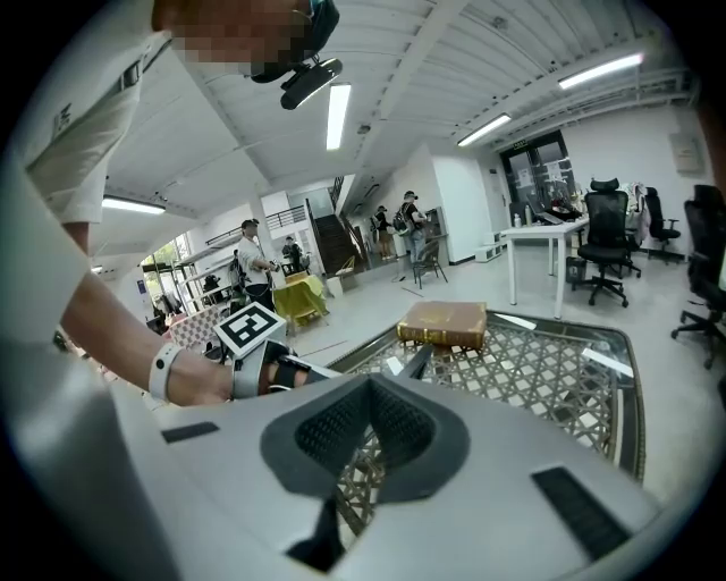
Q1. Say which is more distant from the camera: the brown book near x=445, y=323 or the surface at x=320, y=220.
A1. The surface at x=320, y=220

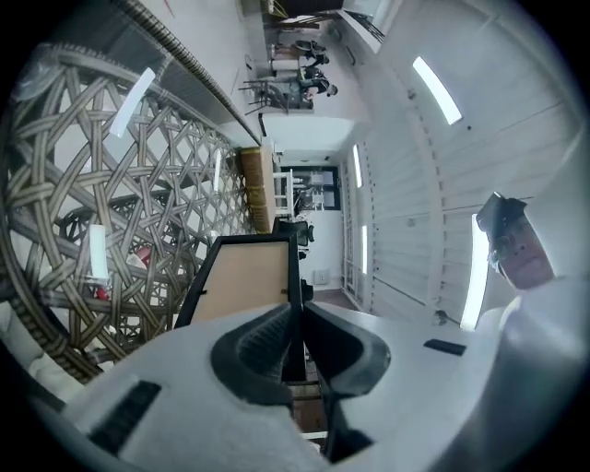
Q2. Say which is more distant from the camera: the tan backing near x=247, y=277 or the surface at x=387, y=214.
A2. The surface at x=387, y=214

